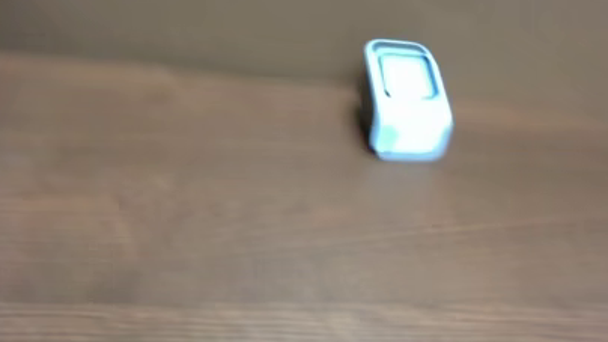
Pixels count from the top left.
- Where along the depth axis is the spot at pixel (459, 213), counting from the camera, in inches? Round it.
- ~21 in
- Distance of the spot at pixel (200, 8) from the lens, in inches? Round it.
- ~24 in
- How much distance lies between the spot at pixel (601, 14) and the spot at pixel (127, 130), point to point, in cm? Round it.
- ~63 cm
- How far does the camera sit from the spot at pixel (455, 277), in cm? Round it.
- ~46 cm
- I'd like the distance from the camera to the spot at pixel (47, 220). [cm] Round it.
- ~43 cm
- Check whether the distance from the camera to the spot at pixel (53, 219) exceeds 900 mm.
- No
